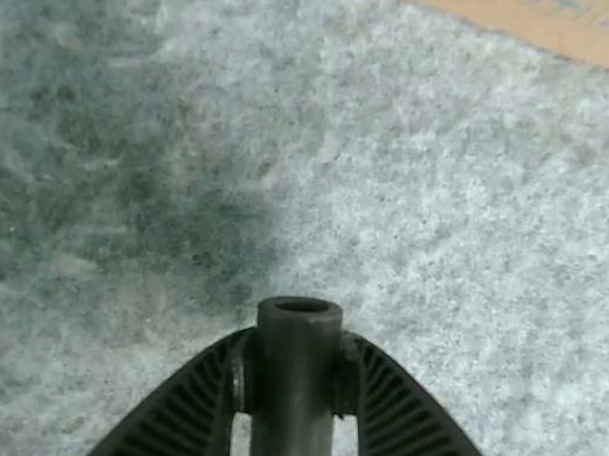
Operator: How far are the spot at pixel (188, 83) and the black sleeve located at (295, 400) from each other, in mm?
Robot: 102
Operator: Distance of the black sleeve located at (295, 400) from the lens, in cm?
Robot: 11.5
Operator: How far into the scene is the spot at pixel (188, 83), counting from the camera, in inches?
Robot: 6.6
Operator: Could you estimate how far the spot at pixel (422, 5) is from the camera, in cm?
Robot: 16.8
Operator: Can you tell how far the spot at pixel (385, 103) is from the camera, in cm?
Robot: 16.6
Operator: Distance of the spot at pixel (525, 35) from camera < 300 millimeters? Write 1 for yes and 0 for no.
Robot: 1
